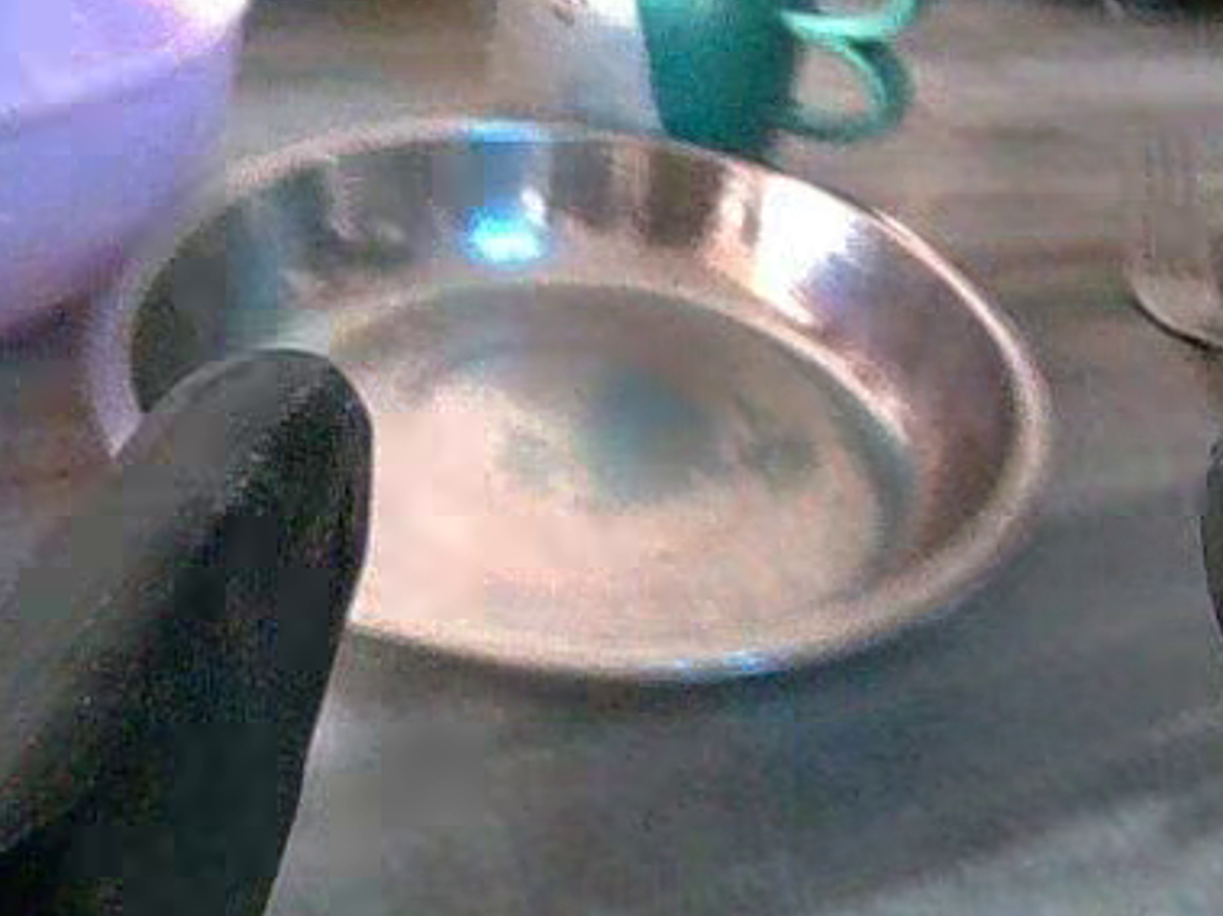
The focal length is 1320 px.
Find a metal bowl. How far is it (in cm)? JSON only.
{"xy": [708, 427], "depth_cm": 24.7}
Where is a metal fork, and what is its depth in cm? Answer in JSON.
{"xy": [1176, 288], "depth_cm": 32.4}
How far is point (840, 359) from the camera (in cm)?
26.2
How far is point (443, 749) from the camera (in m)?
0.181
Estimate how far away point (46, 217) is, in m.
0.200
